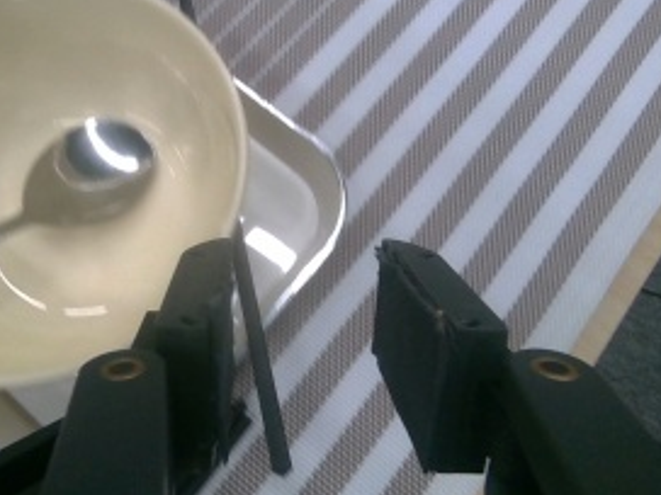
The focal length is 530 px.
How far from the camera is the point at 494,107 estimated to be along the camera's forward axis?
23.5 centimetres

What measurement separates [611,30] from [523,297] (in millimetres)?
134

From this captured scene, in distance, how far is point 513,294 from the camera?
21.4 cm

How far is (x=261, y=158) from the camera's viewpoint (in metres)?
0.209

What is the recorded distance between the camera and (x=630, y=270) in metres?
0.244

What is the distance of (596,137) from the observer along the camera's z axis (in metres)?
0.239

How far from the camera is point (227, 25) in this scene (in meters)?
0.226

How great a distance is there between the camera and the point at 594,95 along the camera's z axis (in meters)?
0.244

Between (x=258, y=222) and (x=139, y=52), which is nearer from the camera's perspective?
(x=139, y=52)

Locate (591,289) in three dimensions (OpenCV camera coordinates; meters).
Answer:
(0.100, 0.017, 0.220)

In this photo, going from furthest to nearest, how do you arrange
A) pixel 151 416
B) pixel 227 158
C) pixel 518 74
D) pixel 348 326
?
pixel 518 74 > pixel 348 326 > pixel 227 158 > pixel 151 416

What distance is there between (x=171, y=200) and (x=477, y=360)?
13.9cm

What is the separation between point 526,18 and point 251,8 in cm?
12.3

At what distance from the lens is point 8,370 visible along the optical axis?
4.80 inches

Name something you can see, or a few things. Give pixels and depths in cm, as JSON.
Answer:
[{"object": "bowl", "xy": [8, 173], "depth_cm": 17.6}, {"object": "mat", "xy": [530, 110], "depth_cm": 23.7}, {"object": "spoon", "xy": [44, 192], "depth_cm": 16.5}, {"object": "tray", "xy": [295, 202], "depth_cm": 20.7}, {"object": "chopstick", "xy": [256, 343], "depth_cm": 17.2}]

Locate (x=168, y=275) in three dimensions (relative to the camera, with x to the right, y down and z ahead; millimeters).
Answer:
(-57, 10, 181)

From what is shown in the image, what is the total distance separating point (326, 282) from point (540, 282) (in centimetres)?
8.3

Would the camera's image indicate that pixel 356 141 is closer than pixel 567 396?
No
